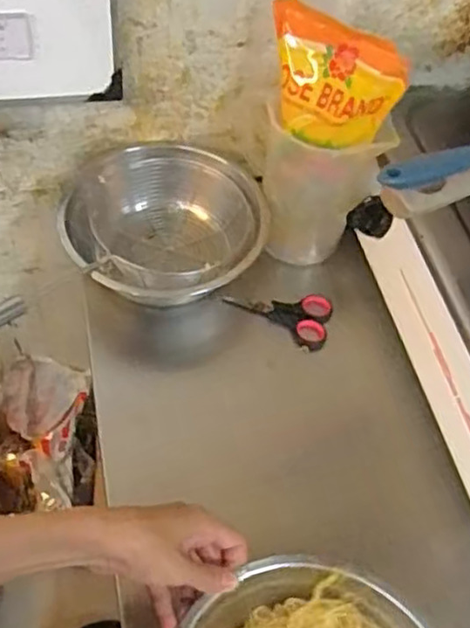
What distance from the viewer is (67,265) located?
89.9cm

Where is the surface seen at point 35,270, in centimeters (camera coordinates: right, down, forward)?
(-26.9, -5.9, 89.6)

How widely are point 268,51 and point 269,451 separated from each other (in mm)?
458

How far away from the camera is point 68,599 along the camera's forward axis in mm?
1213

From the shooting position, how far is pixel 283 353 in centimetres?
81.2

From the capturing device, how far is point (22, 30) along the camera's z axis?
1.988ft

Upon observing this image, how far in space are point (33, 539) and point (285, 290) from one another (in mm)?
444

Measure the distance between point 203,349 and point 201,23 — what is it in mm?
355

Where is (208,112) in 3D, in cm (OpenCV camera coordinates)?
(-3.0, -22.3, 74.7)

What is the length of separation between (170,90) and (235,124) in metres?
0.09

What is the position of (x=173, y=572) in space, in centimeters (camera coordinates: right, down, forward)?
(-4.2, 16.9, 45.3)

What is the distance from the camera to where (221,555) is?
19.86 inches

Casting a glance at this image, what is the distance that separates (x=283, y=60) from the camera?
0.64m

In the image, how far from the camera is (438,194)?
1.634ft

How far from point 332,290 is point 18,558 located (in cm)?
47.4

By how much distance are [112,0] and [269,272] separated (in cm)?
33.1

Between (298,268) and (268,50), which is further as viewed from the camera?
(298,268)

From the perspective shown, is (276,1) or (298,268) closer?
(276,1)

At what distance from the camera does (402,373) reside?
0.78 m

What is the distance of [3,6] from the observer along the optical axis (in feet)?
1.91
